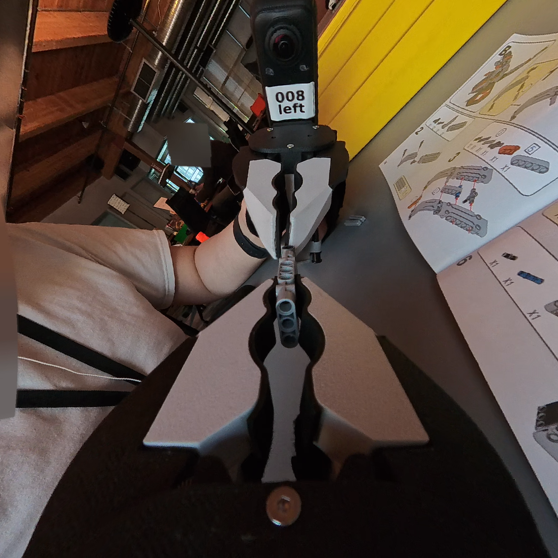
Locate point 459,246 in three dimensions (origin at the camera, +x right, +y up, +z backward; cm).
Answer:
(9.2, 1.5, -14.6)

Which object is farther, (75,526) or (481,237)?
(481,237)

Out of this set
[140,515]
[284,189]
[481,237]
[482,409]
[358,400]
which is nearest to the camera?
[140,515]

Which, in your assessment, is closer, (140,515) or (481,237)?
(140,515)

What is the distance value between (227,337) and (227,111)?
8.724ft

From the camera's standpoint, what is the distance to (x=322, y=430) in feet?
0.219

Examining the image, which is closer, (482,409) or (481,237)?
(482,409)

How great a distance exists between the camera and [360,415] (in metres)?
0.066

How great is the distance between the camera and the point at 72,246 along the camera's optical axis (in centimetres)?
40.3

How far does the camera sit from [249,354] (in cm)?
8.7

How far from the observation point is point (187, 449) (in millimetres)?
61

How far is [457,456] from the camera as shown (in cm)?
5.7

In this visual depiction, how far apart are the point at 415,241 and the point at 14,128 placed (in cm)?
387.9

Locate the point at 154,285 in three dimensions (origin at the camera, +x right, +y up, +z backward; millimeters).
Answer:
(-189, -14, -450)

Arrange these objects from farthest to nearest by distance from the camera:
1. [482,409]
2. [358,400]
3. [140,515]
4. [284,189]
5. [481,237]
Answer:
1. [284,189]
2. [481,237]
3. [482,409]
4. [358,400]
5. [140,515]

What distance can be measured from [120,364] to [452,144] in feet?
1.221

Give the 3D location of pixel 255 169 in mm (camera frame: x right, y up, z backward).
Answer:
(-17, 80, -227)

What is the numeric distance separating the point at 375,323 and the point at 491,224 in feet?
0.250

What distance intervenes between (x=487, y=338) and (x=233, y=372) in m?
0.099

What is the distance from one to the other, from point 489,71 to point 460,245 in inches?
6.86

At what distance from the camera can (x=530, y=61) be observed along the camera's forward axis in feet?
0.630

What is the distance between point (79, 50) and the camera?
4755mm

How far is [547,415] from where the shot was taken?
0.083 m
